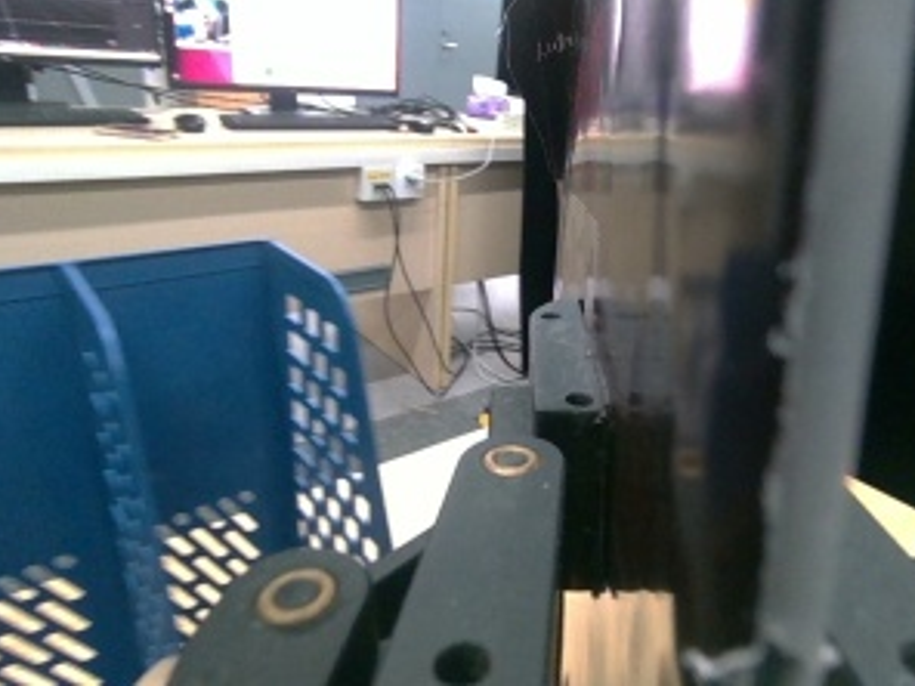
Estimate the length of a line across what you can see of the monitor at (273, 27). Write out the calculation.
Physical size ≈ 58.0 cm
Opposite edges: (168, 27), (400, 27)
Apparent size = 400 − 168 = 232 px
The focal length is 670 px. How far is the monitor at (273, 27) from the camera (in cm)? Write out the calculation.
Depth = focal length × physical size ÷ apparent size = 670 × 58.0 ÷ 232 = 167.5 cm
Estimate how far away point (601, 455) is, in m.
0.09
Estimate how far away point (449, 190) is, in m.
1.75
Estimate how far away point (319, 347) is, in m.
0.29
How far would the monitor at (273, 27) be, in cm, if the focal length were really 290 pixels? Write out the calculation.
Depth = focal length × physical size ÷ apparent size = 290 × 58.0 ÷ 232 = 72.5 cm
